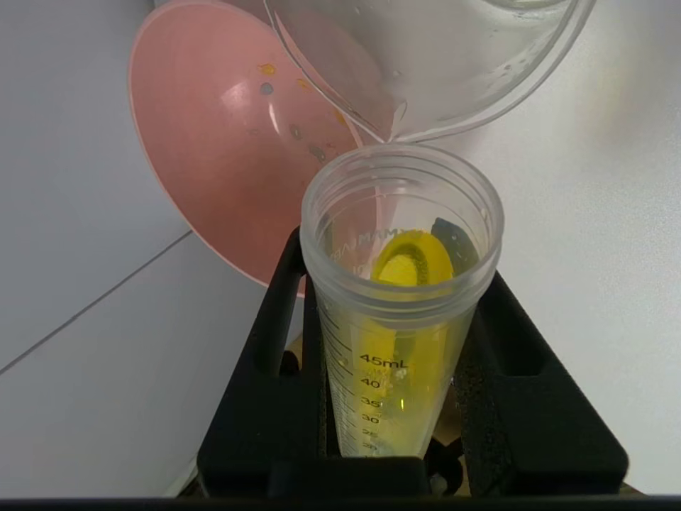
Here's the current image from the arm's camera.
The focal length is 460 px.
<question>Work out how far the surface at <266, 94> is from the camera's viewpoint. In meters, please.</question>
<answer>about 0.256 m</answer>
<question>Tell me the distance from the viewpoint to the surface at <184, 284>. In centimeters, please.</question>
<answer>about 45.9 cm</answer>
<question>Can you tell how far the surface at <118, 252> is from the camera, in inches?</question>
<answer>about 14.3 in</answer>
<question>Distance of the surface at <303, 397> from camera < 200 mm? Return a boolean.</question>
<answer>true</answer>
